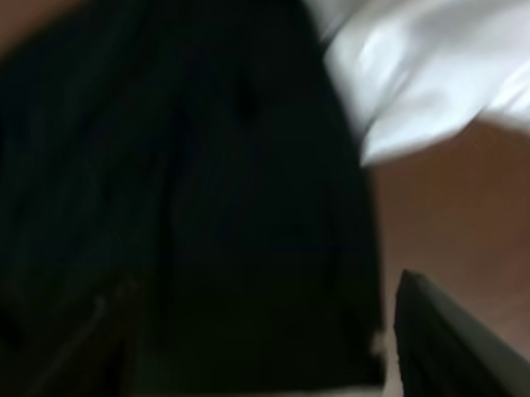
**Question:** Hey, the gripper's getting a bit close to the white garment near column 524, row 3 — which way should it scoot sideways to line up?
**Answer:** Right

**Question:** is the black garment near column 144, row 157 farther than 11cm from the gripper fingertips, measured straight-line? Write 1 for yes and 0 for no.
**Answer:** 1

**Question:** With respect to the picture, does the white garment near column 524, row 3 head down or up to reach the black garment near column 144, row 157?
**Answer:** Down

